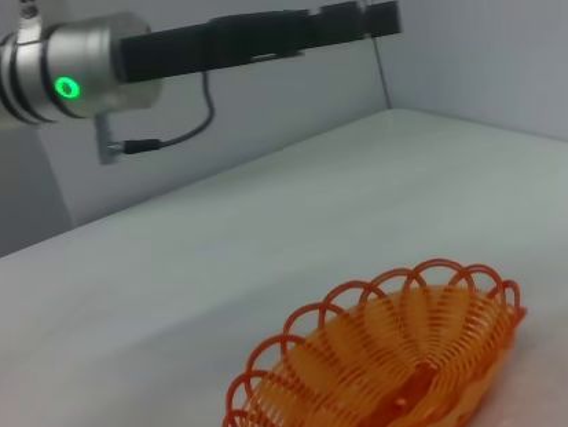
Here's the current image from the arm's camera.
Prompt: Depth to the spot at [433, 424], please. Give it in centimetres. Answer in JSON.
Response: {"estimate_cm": 39.1}

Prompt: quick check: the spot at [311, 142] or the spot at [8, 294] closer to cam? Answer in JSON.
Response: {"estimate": "spot at [8, 294]"}

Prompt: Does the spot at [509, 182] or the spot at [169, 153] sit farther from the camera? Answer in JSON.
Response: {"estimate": "spot at [169, 153]"}

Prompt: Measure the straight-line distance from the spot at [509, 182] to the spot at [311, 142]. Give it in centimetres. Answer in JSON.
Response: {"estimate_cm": 32.3}

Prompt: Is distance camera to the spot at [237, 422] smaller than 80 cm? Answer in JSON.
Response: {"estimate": true}

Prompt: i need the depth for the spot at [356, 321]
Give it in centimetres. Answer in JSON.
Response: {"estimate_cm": 50.1}

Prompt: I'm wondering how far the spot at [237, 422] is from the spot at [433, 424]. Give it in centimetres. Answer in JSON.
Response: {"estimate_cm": 11.1}

